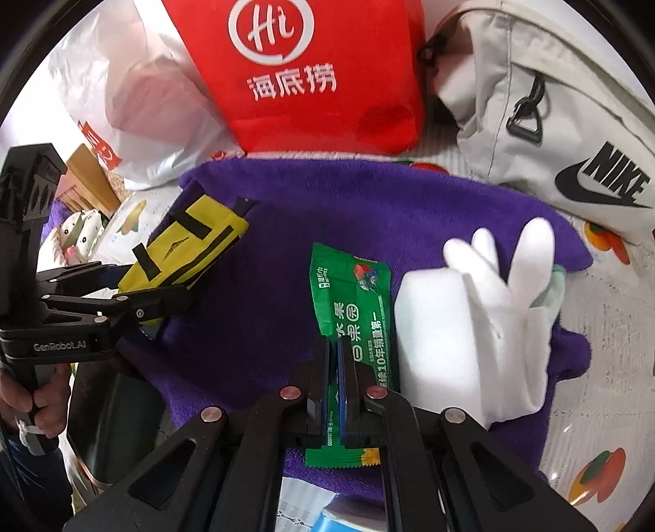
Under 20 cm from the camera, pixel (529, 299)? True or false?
true

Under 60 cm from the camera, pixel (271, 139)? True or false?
true

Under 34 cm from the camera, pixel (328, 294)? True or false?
true

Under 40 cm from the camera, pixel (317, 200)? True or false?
true

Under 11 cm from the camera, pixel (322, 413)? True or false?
true

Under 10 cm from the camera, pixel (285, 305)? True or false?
false

